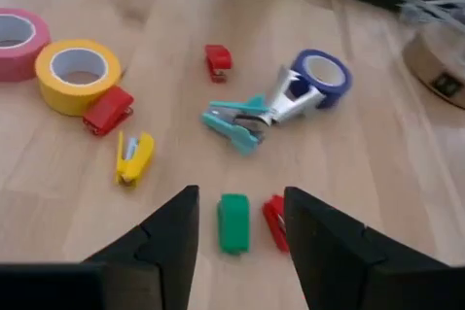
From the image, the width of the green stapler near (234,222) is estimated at 0.02 metres.
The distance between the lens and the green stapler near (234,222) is 0.21 metres.
